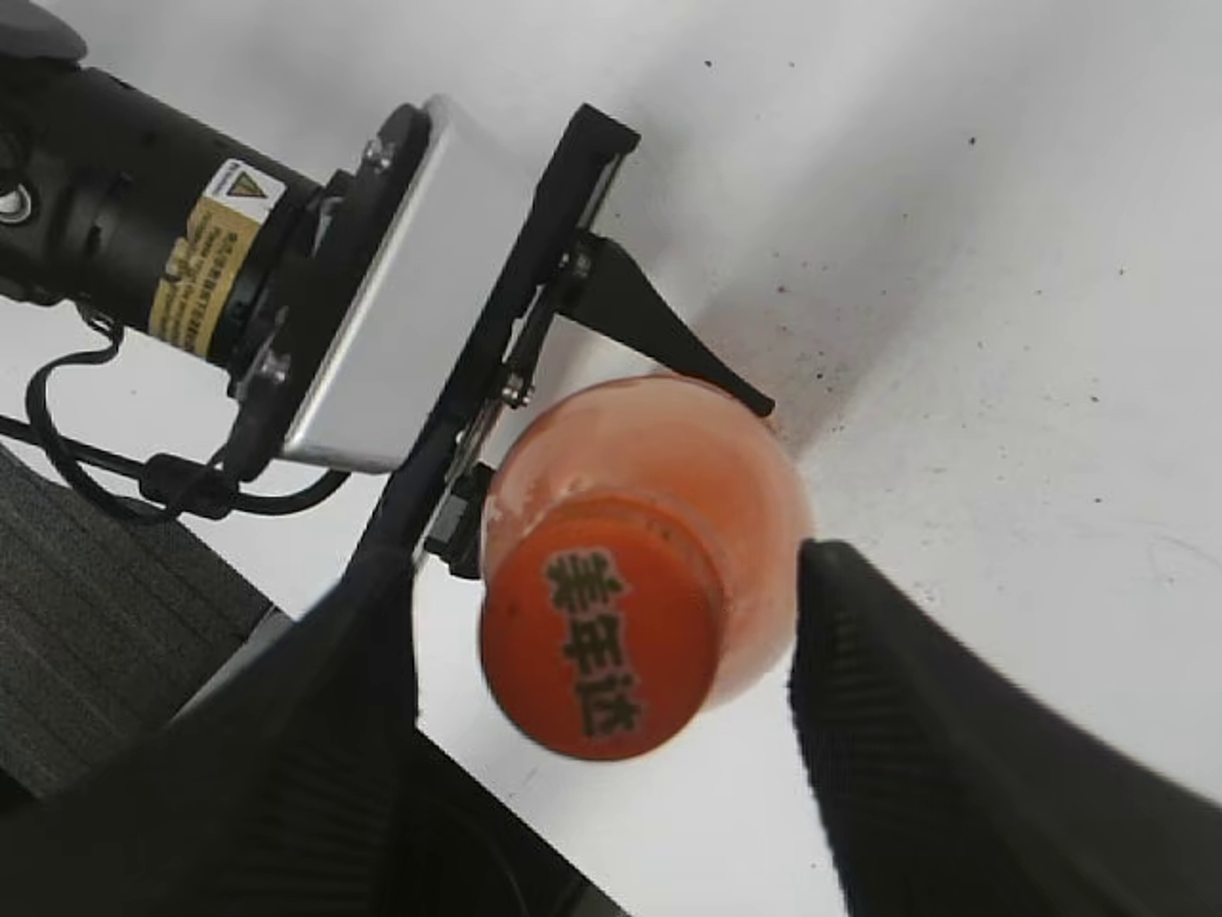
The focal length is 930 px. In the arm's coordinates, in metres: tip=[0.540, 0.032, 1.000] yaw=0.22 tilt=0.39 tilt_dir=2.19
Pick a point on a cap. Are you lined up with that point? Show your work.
Cap: pixel (602, 633)
Where the gripper would land: (605, 620)
Offset right in the picture ≈ 0.001 m
Offset up in the picture ≈ 0.002 m
Picture right, in the arm's axes = (cos(yaw), sin(yaw)) = (cos(0.22), sin(0.22)) = (0.976, 0.218)
Picture up, in the arm's axes = (-sin(yaw), cos(yaw)) = (-0.218, 0.976)
Move = offset right × picture right + offset up × picture up = 0.001 × (0.976, 0.218) + 0.002 × (-0.218, 0.976) = (0.001, 0.002) m
Target = tip + move = (0.540, 0.032) + (0.001, 0.002) = (0.541, 0.034) m
Distance to move = √(0.001² + 0.002²) = 0.002 m
Lined up (within 0.02 m)? 0.002 < 0.02, so yes
